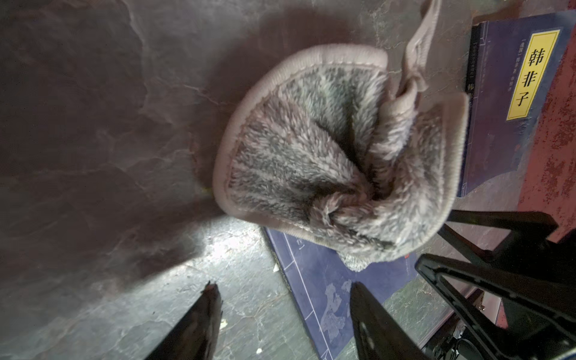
(1) Determine whether the dark blue book at (519, 48) is within 16 cm of the end-effector fingertips. Reply YES or NO.
Solution: NO
